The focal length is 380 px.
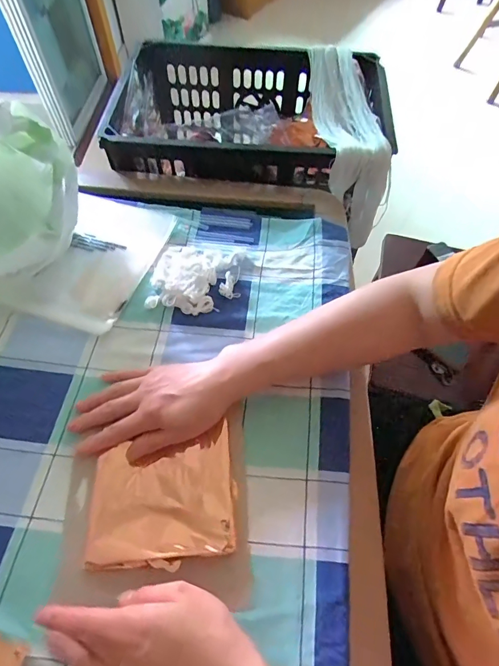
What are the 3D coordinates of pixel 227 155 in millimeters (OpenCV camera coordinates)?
(-33, -270, 577)

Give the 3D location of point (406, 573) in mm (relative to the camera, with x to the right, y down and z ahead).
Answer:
(163, 249, 395)

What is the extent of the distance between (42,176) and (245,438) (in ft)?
1.52

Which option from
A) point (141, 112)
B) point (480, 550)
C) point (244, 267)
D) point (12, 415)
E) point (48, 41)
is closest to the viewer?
point (480, 550)

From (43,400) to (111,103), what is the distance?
1.664ft

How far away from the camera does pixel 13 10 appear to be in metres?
1.51

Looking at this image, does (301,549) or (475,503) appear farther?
(301,549)

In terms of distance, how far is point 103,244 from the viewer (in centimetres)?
50.9

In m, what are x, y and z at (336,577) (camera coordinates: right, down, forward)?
(0.072, 0.204, 0.319)

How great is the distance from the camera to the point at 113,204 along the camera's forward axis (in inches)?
21.64

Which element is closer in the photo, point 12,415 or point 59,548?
point 59,548

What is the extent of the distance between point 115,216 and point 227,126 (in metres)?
0.44

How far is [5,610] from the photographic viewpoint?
0.30m

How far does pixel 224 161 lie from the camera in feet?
1.94

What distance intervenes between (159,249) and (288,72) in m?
0.49

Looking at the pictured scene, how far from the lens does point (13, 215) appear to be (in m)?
0.52

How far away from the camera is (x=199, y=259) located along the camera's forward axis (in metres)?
0.48

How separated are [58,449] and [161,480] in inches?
4.32

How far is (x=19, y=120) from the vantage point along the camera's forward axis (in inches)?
18.05

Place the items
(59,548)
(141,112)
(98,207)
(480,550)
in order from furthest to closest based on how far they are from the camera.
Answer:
(141,112), (98,207), (59,548), (480,550)

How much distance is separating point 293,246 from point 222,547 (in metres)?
0.36

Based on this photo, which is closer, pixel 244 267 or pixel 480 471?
pixel 480 471

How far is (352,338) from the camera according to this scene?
14.65 inches
